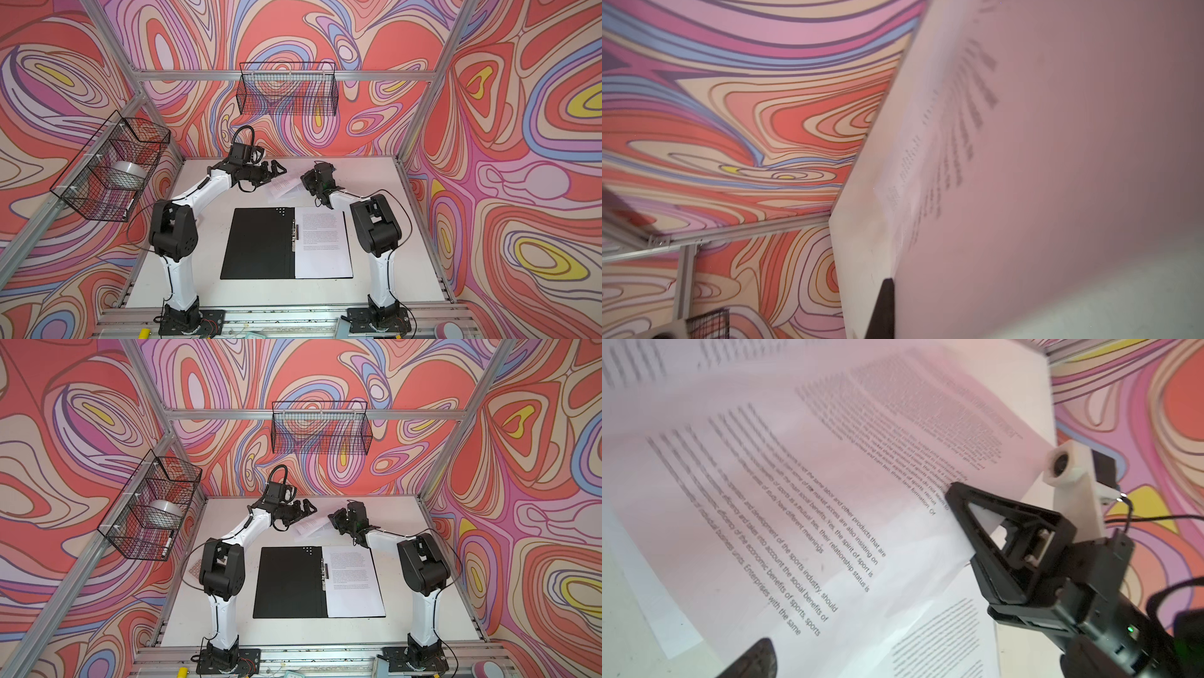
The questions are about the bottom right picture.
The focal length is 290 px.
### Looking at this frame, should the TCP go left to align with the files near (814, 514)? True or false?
true

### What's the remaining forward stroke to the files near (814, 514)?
4.0 inches

